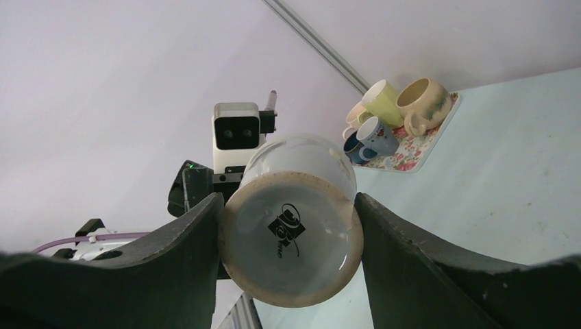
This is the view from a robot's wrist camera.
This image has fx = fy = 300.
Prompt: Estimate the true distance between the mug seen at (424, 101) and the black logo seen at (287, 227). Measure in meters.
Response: 0.564m

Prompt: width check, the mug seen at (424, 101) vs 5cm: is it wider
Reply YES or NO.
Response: YES

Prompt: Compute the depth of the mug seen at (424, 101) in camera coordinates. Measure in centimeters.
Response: 59.5cm

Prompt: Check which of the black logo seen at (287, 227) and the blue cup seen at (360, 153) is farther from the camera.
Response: the blue cup

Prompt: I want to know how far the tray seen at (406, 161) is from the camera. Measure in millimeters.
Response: 646mm

